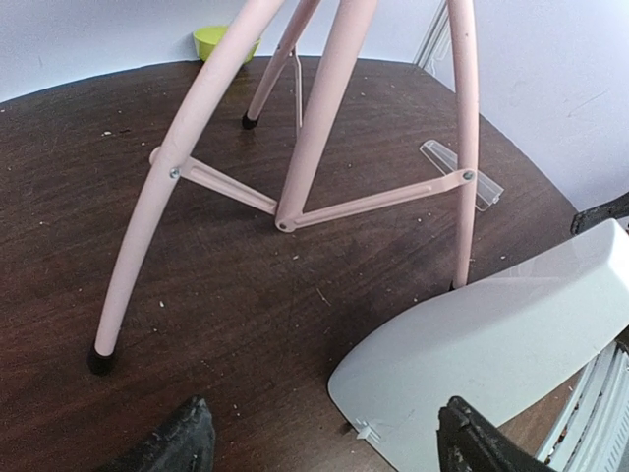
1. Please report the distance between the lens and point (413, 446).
Approximately 17.6 centimetres.
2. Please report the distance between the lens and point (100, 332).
Approximately 16.3 centimetres.
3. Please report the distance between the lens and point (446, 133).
Approximately 54.2 centimetres.
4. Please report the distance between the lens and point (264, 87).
Approximately 29.8 centimetres.
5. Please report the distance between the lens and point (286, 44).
Approximately 23.5 centimetres.
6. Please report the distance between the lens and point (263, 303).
Approximately 25.5 centimetres.
